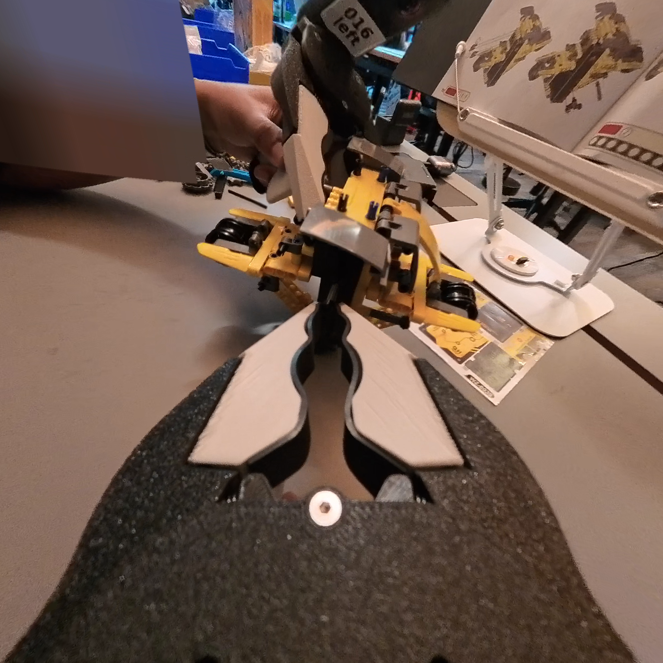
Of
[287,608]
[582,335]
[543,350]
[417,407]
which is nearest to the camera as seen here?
[287,608]

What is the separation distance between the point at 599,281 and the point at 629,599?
38.7cm

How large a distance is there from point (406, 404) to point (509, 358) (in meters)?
0.239

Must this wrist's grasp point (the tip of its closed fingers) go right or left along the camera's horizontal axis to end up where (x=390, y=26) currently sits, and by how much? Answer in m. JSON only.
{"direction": "right", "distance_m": 0.040}

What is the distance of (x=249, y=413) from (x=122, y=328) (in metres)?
0.203

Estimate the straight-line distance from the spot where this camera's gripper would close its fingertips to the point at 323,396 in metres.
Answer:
0.084

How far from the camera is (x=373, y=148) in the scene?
194 mm

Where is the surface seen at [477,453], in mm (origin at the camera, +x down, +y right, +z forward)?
(29, 35, 66)

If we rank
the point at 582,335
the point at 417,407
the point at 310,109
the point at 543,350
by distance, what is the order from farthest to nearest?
the point at 582,335
the point at 543,350
the point at 310,109
the point at 417,407

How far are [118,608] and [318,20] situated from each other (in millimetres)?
302

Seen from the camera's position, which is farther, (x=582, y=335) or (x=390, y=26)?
(x=582, y=335)

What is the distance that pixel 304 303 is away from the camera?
0.698ft

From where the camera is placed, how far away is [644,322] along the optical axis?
13.57 inches

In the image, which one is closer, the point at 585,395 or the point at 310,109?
the point at 310,109

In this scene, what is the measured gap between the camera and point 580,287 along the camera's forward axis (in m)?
0.343

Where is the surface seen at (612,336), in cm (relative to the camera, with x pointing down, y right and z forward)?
(0.6, 31.8, 31.4)

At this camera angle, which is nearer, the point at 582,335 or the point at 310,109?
the point at 310,109

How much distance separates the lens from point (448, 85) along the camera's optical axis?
317 mm

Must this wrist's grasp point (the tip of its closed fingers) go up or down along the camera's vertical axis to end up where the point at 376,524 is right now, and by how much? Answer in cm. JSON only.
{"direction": "down", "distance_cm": 4.9}

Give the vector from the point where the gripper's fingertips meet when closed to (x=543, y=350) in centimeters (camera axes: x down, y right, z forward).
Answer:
(3.4, 21.3, 12.8)

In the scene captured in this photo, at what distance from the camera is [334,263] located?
5.79 inches

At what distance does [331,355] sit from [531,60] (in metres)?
0.318

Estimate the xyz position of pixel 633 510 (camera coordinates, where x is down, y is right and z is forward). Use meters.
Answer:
(0.122, 0.205, 0.189)

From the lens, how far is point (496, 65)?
0.275 m

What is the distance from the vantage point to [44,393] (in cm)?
17.7

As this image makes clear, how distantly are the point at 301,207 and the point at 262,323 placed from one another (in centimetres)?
10.9

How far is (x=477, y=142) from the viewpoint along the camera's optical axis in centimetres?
29.6
